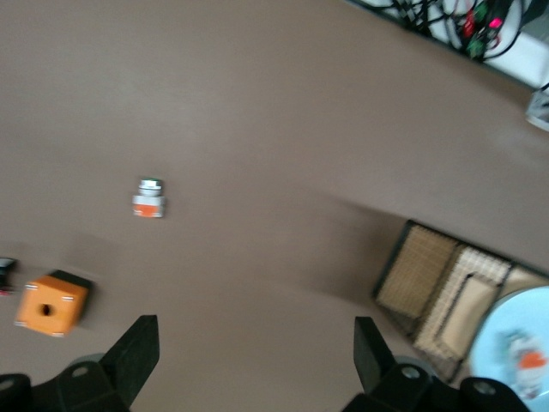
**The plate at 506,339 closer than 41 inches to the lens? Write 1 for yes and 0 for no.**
1

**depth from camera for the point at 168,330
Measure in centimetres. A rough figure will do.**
The point at 168,330 sits about 60 centimetres away.

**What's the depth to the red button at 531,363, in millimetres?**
It's 449 millimetres away.

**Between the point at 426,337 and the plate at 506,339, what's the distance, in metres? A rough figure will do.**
Roughly 0.11 metres in a straight line.

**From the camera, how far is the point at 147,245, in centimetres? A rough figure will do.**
Maybe 58 centimetres.

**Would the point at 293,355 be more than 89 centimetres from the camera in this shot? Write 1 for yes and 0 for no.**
0

